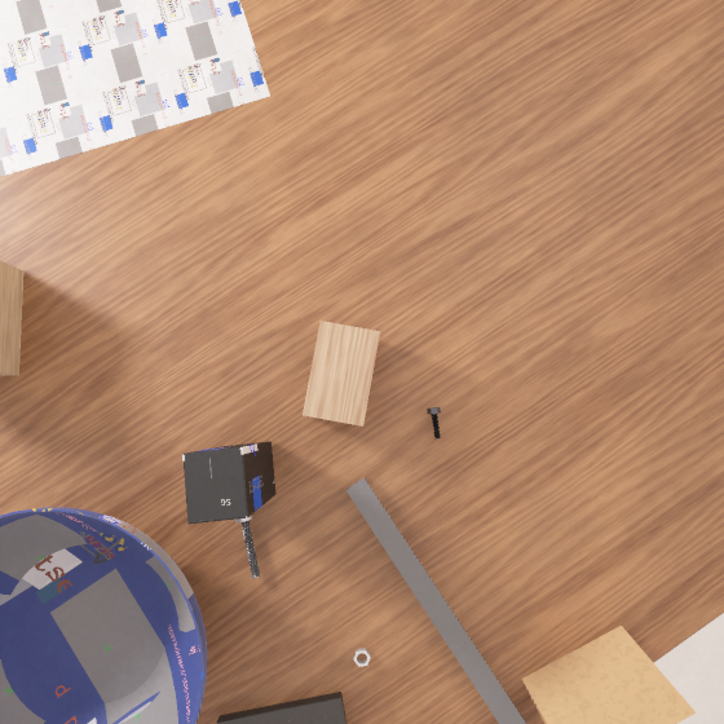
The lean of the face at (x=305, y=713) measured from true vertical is 89 degrees.
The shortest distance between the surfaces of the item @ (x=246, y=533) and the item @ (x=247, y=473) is 0.4 in.
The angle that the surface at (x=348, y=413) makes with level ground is 0 degrees.
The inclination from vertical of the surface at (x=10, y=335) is 0 degrees.
